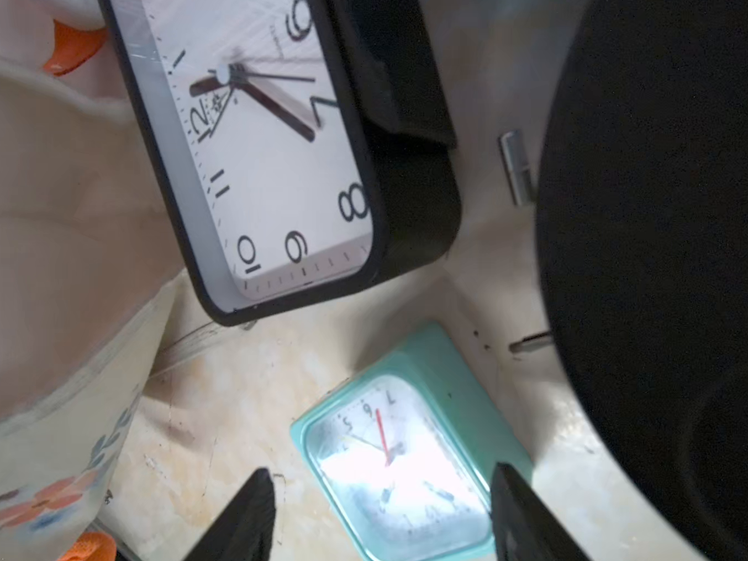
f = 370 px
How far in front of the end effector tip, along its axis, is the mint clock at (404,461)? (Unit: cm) 1.5
